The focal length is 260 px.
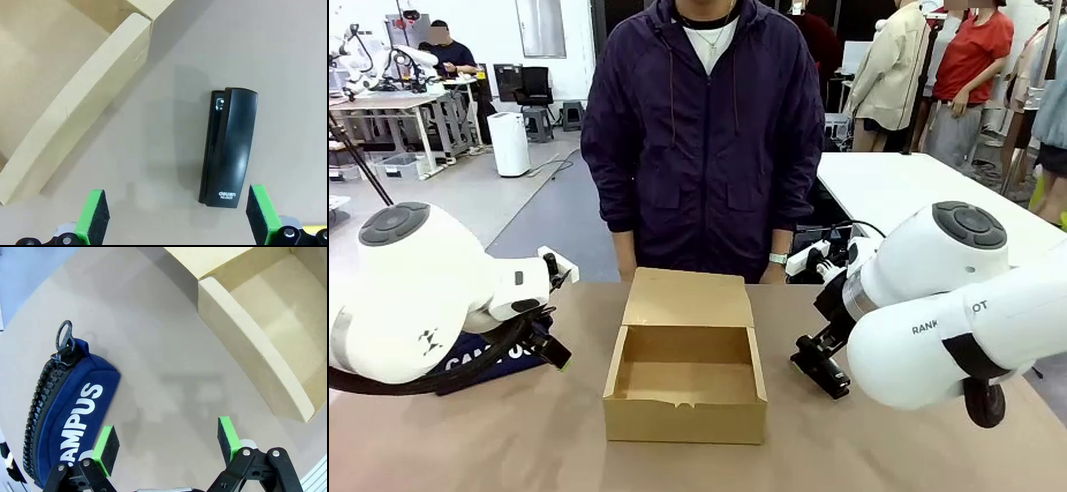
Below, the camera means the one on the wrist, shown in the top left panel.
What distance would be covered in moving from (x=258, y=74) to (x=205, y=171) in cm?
12.7

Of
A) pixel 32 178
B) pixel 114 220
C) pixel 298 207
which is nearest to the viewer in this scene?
pixel 32 178

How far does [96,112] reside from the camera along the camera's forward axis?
23.9 cm

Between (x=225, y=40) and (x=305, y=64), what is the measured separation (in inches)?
4.45

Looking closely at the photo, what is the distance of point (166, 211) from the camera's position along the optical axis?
0.837ft

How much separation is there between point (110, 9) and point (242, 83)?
0.161 meters

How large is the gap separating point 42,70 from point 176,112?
0.151 metres

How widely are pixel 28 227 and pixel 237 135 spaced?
0.229 m

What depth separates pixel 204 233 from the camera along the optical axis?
0.256m

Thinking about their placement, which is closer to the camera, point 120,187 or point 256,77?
point 120,187

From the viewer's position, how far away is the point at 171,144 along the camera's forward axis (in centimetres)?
26.5

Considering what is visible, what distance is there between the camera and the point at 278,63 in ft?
0.958

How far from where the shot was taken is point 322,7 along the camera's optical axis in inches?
12.49

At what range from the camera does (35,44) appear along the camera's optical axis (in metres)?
0.261

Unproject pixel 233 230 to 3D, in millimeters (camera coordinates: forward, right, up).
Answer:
(260, 75, -116)

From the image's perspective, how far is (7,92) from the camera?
0.821 ft

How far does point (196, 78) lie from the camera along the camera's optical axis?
277 mm

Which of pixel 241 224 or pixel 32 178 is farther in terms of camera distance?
pixel 241 224

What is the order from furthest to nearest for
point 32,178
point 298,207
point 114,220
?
point 298,207 > point 114,220 > point 32,178

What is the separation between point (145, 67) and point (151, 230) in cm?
16.9

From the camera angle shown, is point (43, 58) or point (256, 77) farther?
point (256, 77)

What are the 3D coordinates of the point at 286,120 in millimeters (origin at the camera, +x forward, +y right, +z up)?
(283, 143, 3)

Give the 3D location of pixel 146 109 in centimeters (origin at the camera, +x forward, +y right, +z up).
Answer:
(26.7, -1.8, 1.3)
